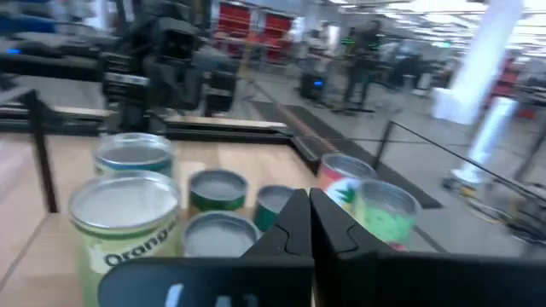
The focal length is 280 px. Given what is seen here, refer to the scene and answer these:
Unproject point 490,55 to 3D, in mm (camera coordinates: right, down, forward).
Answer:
(2753, -1298, 3540)

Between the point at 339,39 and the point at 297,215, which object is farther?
the point at 339,39

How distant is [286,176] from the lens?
55.9 cm

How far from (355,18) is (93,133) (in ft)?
15.48

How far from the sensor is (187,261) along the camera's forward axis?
1.35 inches

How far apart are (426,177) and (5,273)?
2.93m

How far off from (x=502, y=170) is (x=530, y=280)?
357.0 cm

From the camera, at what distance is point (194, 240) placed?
0.753 ft

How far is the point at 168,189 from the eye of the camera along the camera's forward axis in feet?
0.69

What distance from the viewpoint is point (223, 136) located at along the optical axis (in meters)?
0.67

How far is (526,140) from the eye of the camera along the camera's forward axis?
3.46 metres

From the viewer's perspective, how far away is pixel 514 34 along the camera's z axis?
3.42m

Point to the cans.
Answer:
[213, 192]

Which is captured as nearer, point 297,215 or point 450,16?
point 297,215

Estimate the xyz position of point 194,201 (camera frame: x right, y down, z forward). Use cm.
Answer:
(-8.7, 4.9, 29.1)

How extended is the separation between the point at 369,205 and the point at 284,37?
14.925 ft

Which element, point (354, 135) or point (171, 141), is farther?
point (354, 135)

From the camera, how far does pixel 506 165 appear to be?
9.502ft
